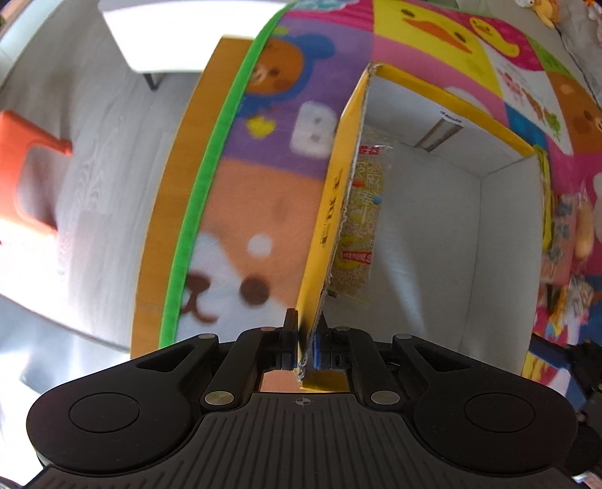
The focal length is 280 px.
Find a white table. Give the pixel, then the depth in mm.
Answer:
(165, 34), 428 mm

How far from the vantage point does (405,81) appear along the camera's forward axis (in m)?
0.150

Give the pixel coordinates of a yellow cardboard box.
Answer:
(331, 210)

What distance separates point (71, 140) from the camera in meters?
0.648

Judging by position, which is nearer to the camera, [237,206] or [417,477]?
[417,477]

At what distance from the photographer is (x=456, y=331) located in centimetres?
19.6

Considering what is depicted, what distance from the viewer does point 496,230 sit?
183mm

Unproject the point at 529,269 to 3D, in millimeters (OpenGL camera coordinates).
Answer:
(154, -14, -144)

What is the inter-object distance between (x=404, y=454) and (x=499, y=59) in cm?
53.5

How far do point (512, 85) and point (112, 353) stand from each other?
3.427ft

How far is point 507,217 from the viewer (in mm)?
173

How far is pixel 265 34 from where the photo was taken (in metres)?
0.218

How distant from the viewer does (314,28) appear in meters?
0.226

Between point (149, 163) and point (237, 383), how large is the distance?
0.790 m

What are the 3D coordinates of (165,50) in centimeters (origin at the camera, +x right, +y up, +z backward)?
(-32.0, 46.7, -48.3)

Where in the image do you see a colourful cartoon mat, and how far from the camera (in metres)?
(263, 196), 0.201 metres

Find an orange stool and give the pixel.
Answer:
[9,169]

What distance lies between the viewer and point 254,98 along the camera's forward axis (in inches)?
8.16

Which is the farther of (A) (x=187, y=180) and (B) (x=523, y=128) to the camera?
(B) (x=523, y=128)

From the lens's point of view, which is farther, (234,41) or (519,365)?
(234,41)

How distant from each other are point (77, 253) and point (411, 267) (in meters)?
0.841
